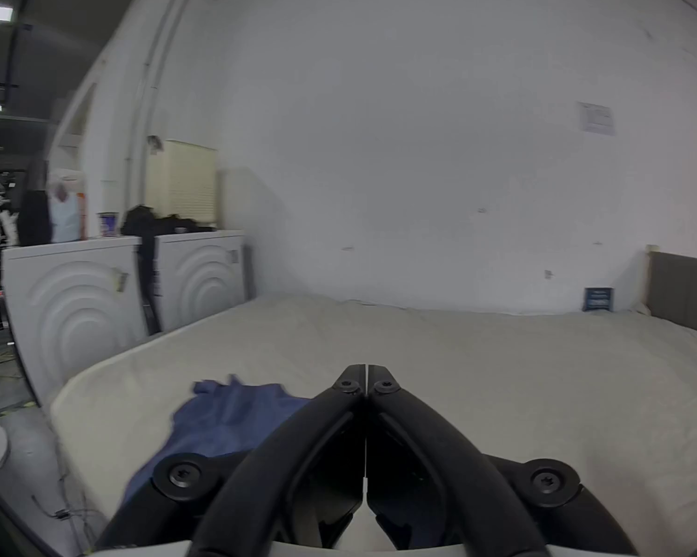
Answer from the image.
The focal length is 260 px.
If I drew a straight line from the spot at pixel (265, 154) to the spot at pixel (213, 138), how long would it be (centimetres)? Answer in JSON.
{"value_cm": 52.7}
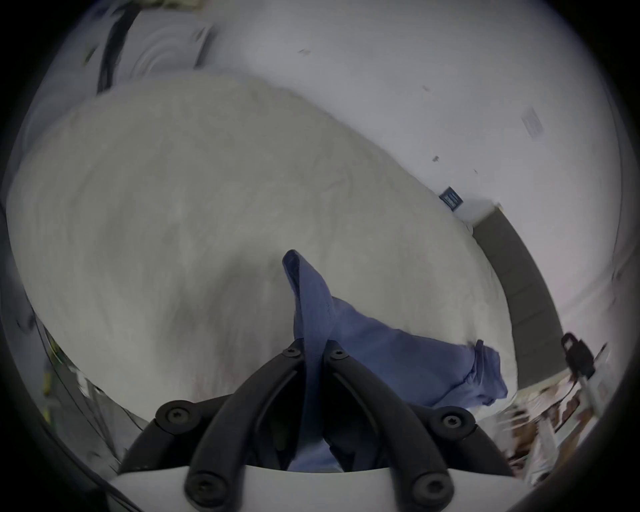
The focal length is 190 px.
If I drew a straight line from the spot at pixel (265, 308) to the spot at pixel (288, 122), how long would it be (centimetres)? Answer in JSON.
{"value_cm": 52.7}
